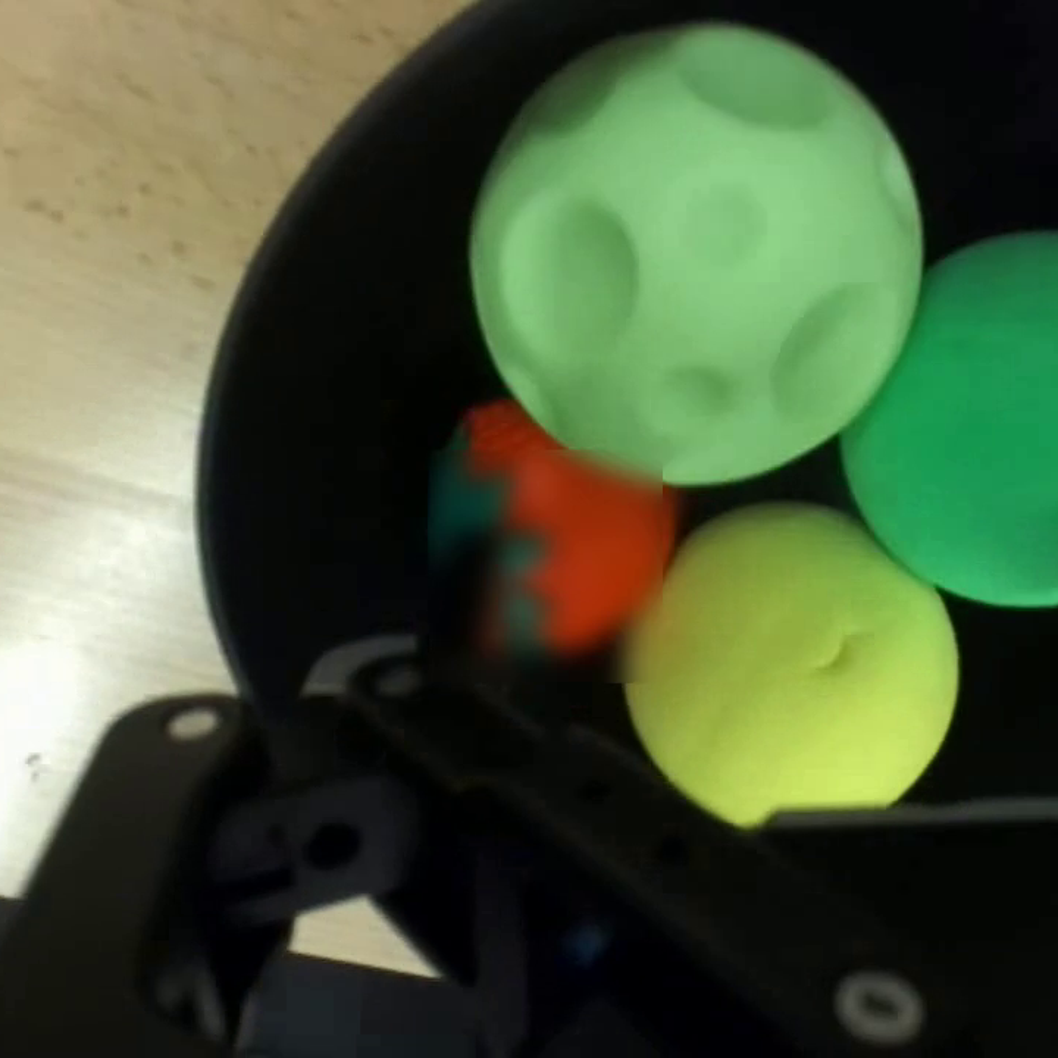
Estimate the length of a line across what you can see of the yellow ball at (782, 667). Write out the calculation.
Physical span ≈ 5.6 cm
Opposite edges: (662, 593), (933, 759)
Span in the image = √((933 - 662)² + (759 - 593)²) = 318 px
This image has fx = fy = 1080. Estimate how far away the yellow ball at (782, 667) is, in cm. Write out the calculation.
Depth = focal length × physical span / span in the image = 1080 × 5.6 / 318 = 19.0 cm
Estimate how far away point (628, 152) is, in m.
0.137
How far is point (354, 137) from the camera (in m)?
0.143
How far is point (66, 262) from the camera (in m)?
0.196
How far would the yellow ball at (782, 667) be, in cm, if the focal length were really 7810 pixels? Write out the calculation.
Depth = focal length × physical span / span in the image = 7810 × 5.6 / 318 = 137.5 cm
